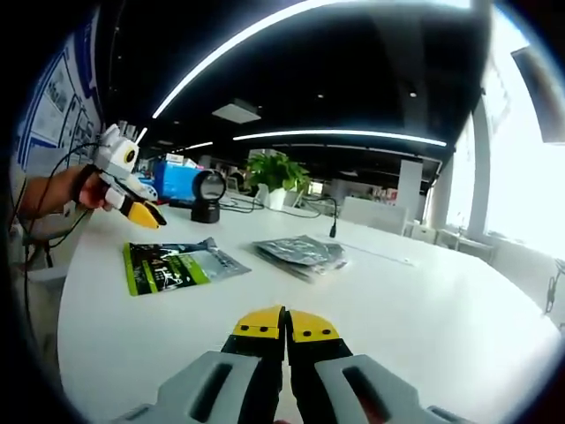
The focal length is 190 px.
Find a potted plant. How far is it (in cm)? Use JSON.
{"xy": [275, 172], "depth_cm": 94.4}
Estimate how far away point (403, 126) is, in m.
3.04
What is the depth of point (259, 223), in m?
0.58
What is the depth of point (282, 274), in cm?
25.0
